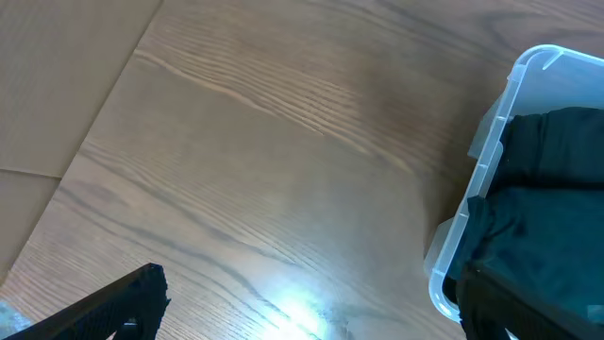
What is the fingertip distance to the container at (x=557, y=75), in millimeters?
Close to 375 millimetres.
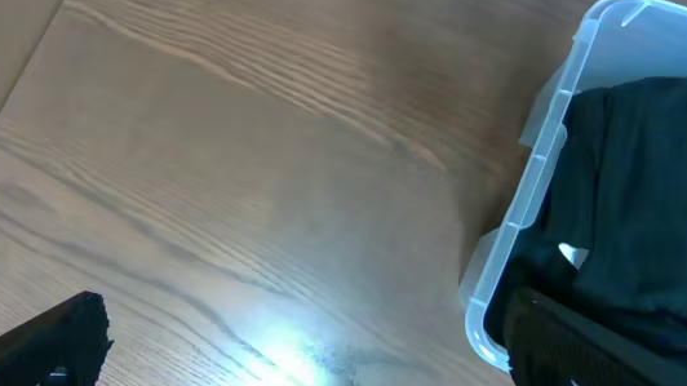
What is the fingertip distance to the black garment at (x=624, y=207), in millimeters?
Close to 364 millimetres.
